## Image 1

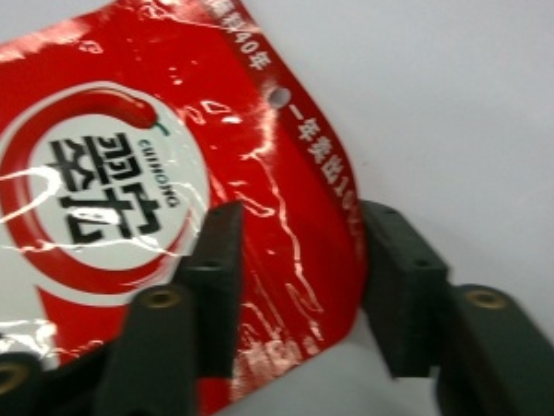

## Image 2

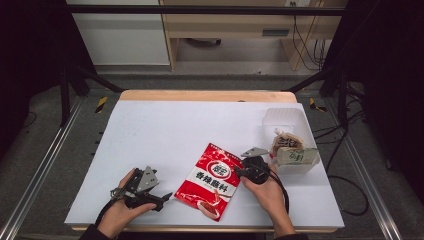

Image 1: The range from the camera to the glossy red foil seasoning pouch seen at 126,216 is 11.9 cm.
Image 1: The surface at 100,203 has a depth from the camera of 12.1 cm.
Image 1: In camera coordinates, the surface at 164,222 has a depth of 11.8 cm.
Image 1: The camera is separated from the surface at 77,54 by 15.0 cm.
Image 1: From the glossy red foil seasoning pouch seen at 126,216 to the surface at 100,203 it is 1.0 cm.
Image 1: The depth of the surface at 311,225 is 11.5 cm.
